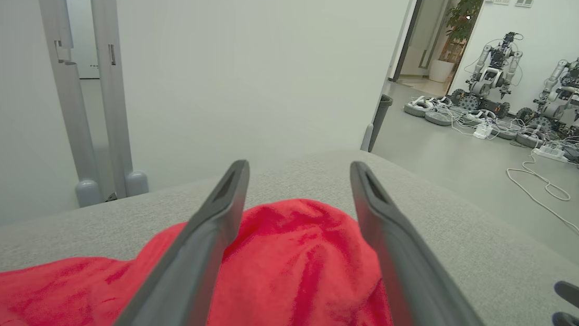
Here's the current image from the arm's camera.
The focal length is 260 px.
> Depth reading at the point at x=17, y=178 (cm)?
43.7
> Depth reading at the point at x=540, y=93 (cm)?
278.5
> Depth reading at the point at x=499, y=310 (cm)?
25.1
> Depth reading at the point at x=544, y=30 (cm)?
259.4
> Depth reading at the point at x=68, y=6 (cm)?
38.1
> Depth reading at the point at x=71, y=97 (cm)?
43.6
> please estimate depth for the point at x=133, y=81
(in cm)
48.2
